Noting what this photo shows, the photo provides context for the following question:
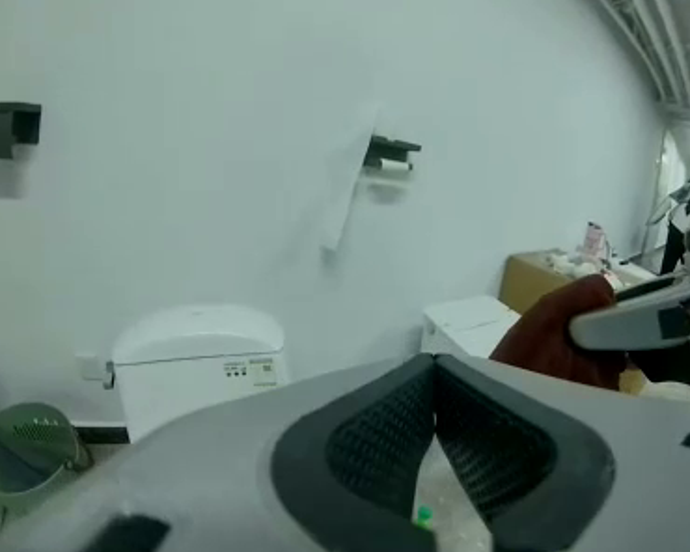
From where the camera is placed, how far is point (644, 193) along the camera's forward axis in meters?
1.93

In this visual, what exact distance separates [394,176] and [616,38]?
232.5 cm

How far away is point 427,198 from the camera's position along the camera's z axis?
1.02 metres

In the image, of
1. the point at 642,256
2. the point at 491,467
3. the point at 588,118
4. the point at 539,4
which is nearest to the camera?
the point at 491,467

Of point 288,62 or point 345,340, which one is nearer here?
point 288,62

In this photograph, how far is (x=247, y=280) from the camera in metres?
0.92

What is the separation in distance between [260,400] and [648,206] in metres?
4.28

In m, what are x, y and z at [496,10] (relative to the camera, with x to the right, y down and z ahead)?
(0.578, -1.141, 0.748)

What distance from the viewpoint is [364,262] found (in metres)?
1.04

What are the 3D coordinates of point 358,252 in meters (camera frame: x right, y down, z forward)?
(0.048, -0.082, 1.017)

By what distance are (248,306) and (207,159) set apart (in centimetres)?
46.5

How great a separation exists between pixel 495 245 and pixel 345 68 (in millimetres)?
1049

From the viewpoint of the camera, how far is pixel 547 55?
90.7 cm

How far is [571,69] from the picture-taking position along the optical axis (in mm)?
992

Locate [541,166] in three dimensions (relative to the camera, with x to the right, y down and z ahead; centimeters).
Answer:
(103.1, -56.8, 117.0)

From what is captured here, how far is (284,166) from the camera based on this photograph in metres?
0.82

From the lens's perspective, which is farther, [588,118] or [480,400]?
[588,118]

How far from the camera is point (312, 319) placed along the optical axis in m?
1.06

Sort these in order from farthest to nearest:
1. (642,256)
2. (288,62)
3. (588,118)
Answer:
(642,256), (588,118), (288,62)

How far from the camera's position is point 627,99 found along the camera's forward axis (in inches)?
50.23

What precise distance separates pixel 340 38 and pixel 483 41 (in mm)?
638

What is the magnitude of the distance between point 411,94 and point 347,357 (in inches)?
41.05

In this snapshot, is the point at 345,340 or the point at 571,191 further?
the point at 571,191
